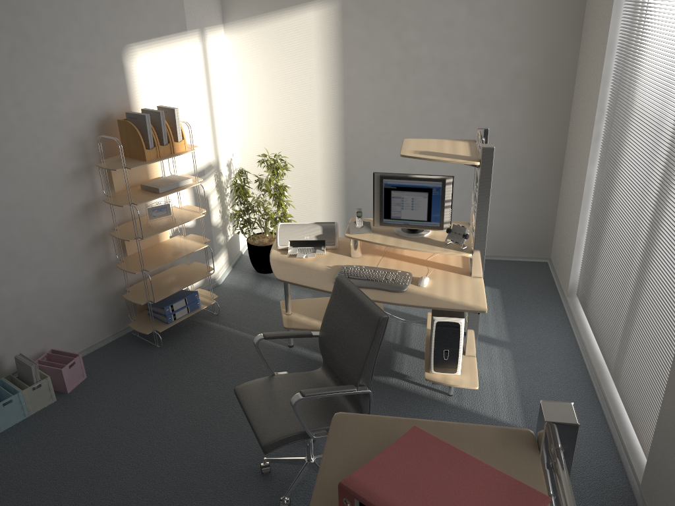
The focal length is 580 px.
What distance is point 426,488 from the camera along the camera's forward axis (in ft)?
3.74

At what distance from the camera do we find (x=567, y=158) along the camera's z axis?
502 cm

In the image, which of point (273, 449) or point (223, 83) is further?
point (223, 83)

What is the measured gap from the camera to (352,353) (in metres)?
2.82

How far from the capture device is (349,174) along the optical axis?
18.0ft

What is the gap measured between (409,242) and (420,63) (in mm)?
1954

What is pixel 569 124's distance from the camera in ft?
16.4

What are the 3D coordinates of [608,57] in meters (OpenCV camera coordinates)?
(1.85, -1.34, 4.01)

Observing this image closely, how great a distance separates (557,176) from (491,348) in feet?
6.11

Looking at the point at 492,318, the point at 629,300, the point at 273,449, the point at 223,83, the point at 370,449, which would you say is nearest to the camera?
the point at 370,449

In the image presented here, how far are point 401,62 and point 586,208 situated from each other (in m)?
1.94

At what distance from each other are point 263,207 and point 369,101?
1.33 meters

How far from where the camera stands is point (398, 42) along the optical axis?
4941mm

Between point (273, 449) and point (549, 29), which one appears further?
point (549, 29)

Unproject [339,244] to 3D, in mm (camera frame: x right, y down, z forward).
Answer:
(12, -59, 4191)

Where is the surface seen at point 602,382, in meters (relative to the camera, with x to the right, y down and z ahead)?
(1.71, 0.84, 3.77)

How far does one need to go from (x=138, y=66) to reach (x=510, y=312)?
3.37 meters

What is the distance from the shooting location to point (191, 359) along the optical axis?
4209mm

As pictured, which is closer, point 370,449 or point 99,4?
point 370,449

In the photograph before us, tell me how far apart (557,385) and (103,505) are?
9.23ft

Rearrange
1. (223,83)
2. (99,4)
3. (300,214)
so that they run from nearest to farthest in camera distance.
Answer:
(99,4) → (223,83) → (300,214)

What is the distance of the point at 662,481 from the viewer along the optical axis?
273 centimetres

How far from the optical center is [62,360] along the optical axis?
397 cm
